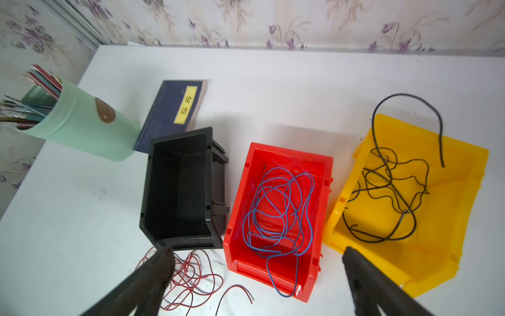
<question>Measure the black bin @ (180, 137) to the yellow bin @ (450, 218), straight line. (Unit: centimetres) Use a full sentence.</question>
<answer>Taking depth into account, the black bin @ (180, 137) and the yellow bin @ (450, 218) are 37.4cm apart.</answer>
<question>Give the true size of the red bin @ (289, 153) along its longest axis. (Unit: centimetres) Use a full sentence.</question>
<answer>Measured end to end, the red bin @ (289, 153) is approximately 18.0cm.</answer>
<question>Looking at the picture, what's the actual width of the red bin @ (289, 153) (centimetres)? Use a full sentence.</question>
<answer>Edge to edge, the red bin @ (289, 153) spans 11.7cm.</answer>
<question>Please identify which of the black bin @ (180, 137) and the yellow bin @ (450, 218) is nearest the camera. Use a full sentence.</question>
<answer>Out of the black bin @ (180, 137) and the yellow bin @ (450, 218), closest to the camera is the yellow bin.</answer>
<question>Please tell me the depth of the red bin @ (289, 153) as seen from the camera. (Unit: centimetres) Use a full sentence.</question>
<answer>Judging by eye, the red bin @ (289, 153) is 25.0cm from the camera.</answer>
